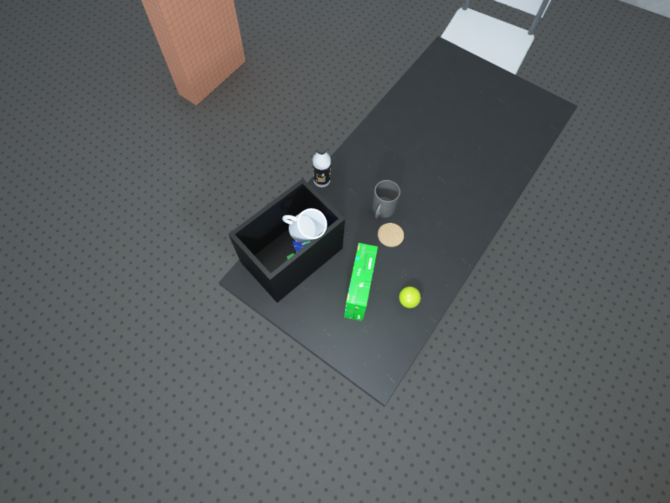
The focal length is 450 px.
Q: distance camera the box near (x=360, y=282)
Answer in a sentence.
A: It's 138 cm away.
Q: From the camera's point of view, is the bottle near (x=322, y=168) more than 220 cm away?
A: no
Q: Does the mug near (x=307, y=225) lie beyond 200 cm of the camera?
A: no
